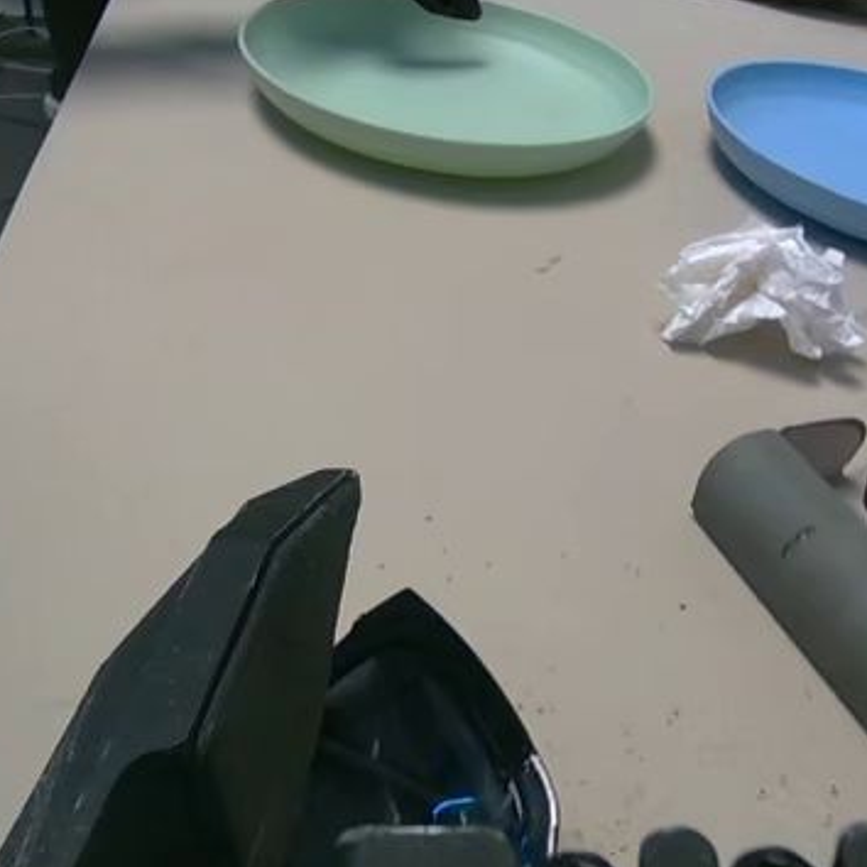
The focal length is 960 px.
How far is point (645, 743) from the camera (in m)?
0.202
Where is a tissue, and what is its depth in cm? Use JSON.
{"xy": [753, 275], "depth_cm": 31.1}
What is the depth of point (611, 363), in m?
0.307
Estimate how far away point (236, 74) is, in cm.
42.9
